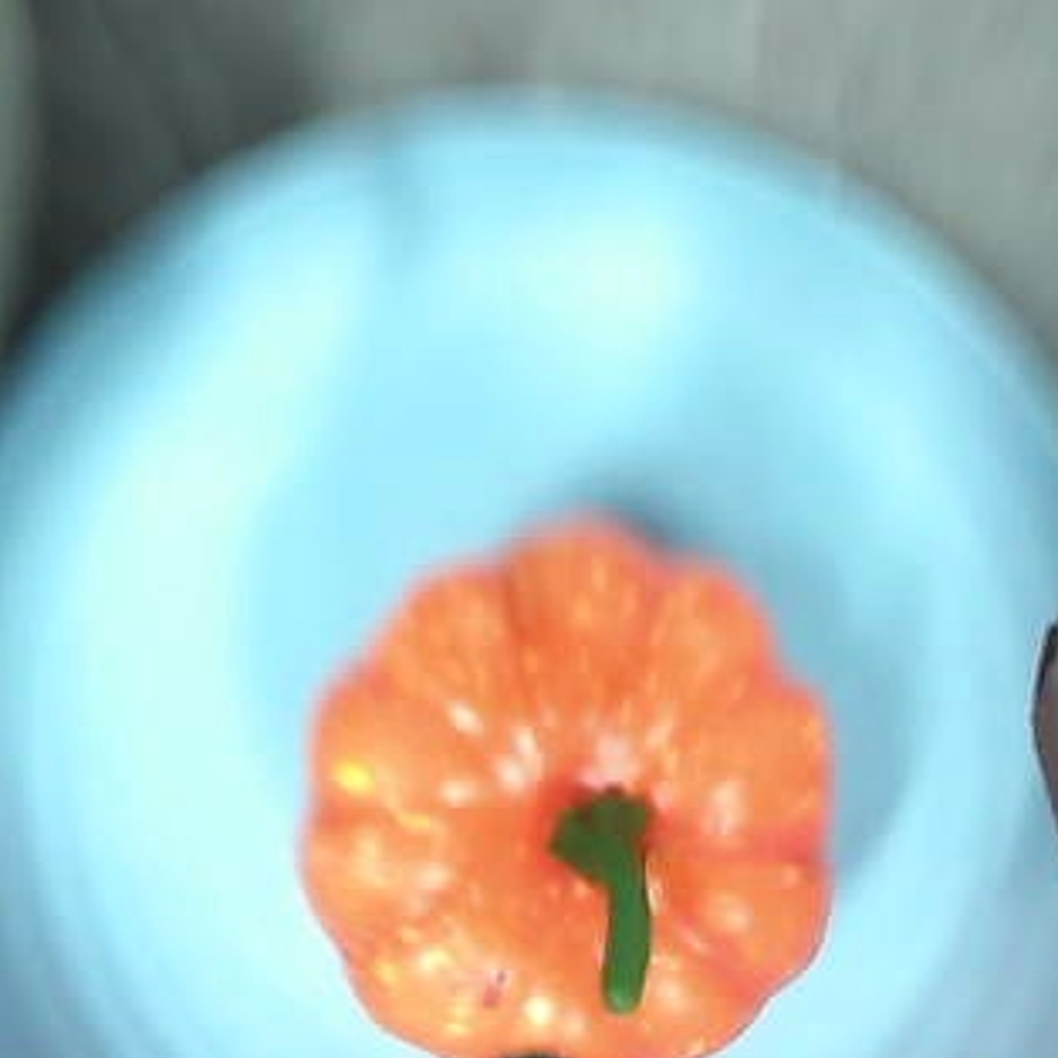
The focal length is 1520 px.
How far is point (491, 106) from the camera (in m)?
0.29
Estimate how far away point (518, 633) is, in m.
0.21
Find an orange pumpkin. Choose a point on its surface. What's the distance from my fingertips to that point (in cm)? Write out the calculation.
Where the fingertips would meet: at (509, 664), depth ~ 13.4 cm
Orange pumpkin: at (569, 765), depth ~ 20.7 cm
Forward = object depth - fingertip depth = 20.7 - 13.4 = 7.3 cm
Right of the fingertips ~ 0.8 cm
Down from the fingertips ~ 2.8 cm
Distance = sqrt(forward**2 + right**2 + down**2) = sqrt(7.3**2 + 0.8**2 + 2.8**2) = 7.9 cm
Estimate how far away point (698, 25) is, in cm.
29.7
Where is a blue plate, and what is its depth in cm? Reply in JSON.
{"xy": [451, 322], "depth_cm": 28.1}
